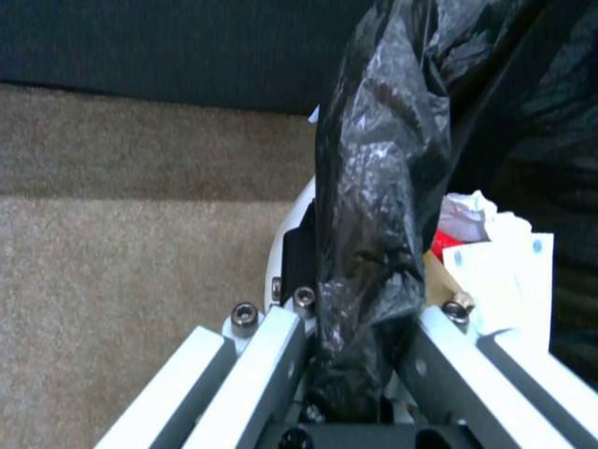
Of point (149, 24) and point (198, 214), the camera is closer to point (149, 24).
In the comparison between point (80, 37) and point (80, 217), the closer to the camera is point (80, 37).
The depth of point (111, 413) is 347 mm.
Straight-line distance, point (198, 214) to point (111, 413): 210 mm.
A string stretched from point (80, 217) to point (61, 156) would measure 74 mm.
